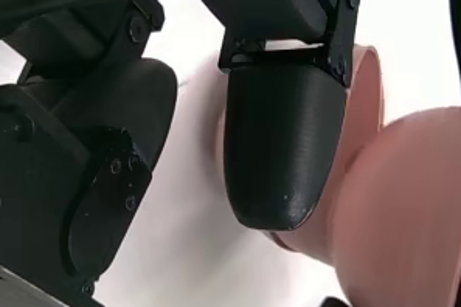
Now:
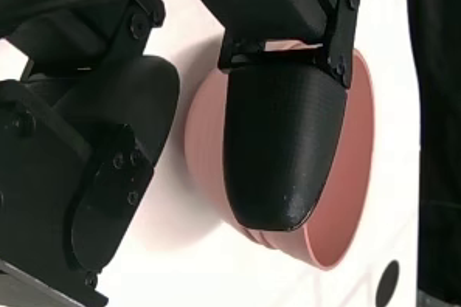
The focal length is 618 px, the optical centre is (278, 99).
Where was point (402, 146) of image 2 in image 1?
hidden
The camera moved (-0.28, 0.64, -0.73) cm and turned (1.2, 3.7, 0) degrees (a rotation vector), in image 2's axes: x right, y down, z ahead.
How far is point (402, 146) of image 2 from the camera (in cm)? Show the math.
Match in image 1: hidden, so can't triangulate
Depth ≈ 64.5 cm
